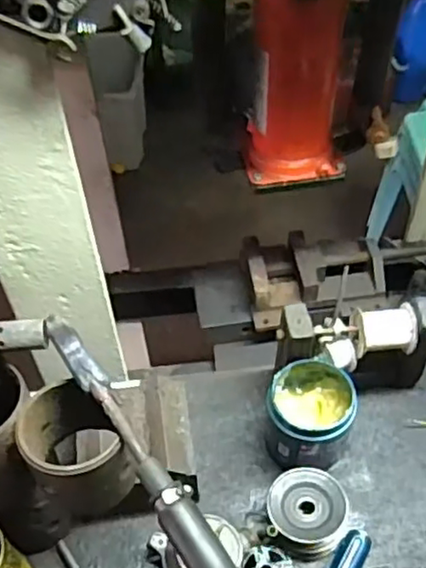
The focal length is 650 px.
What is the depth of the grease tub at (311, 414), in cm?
72.2
